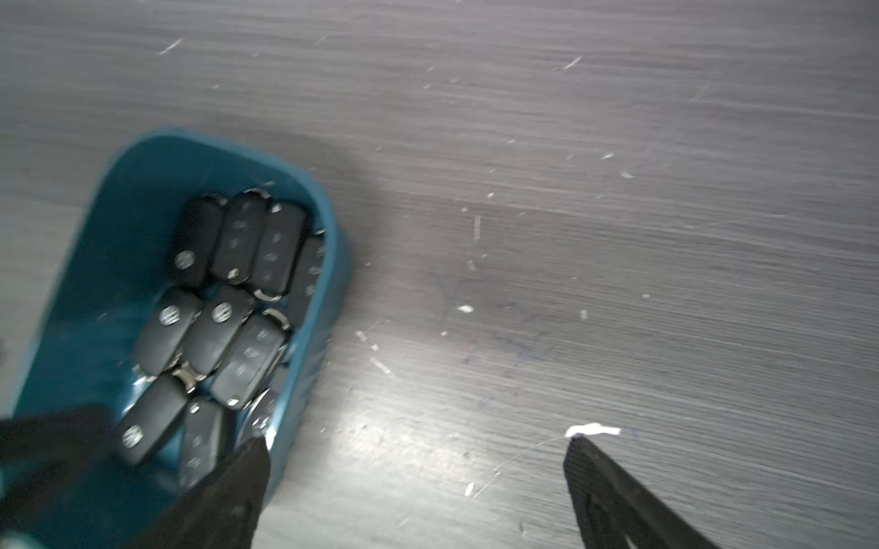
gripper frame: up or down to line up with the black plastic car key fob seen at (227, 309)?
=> down
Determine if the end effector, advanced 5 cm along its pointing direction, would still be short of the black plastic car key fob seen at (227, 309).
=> yes
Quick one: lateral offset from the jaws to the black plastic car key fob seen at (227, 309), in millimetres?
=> 145 mm to the left
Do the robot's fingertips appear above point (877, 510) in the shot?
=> yes
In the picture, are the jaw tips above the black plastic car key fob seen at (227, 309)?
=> no
